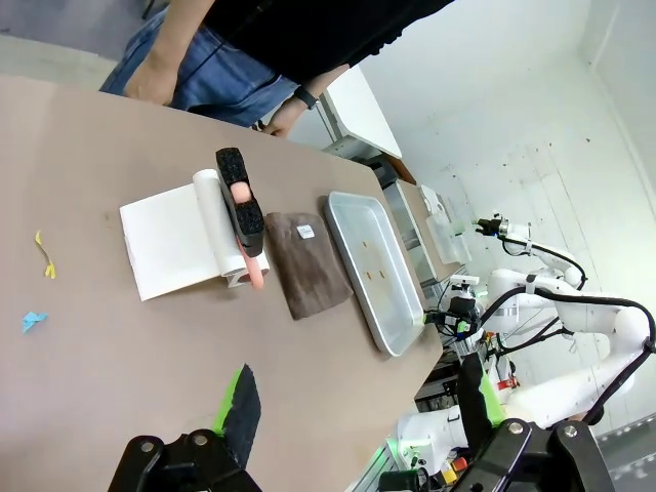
Q1. The yellow scrap seen at (49, 272) and the surface at (527, 202): distance, in metres? Leave out the unit.
A1. 3.62

Q2. Estimate the distance between the camera and the yellow scrap seen at (49, 272). Measure in metres. Leave out the unit.
A2. 0.26

Q3. Please report how much more distance separates the camera from the surface at (527, 202) than from the surface at (79, 436). Measure in metres. Leave out the unit.
A3. 2.92

Q4. how far away is the surface at (573, 166) from the camera in this shot
Measure in metres. Leave out the unit.
A4. 2.88

Q5. How far does the camera sit from the surface at (452, 182), in metres? Leave out the unit.
A5. 3.50

Q6. Distance of the surface at (362, 372) from the lens, in metres? Leave out the unit.
A6. 0.63

